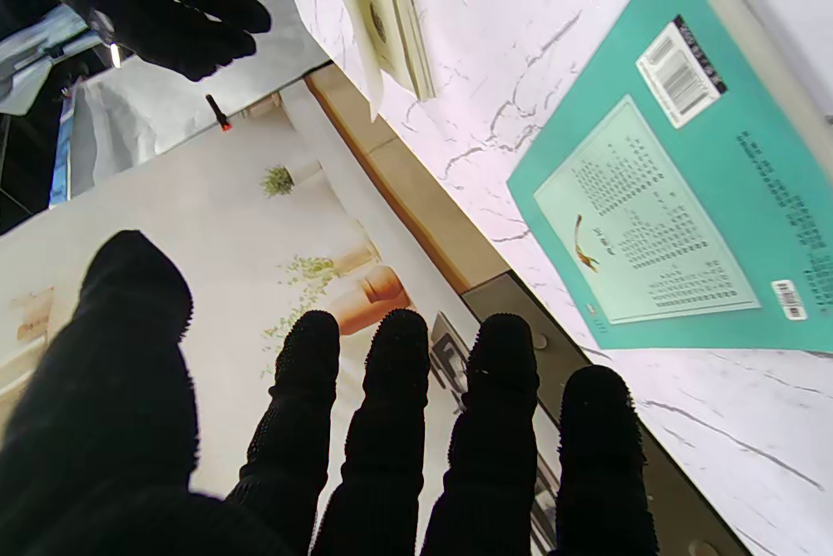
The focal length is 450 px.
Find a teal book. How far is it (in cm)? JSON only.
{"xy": [690, 200], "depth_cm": 18.1}
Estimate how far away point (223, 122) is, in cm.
108.1
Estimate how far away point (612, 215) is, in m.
0.234
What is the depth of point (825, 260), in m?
0.141
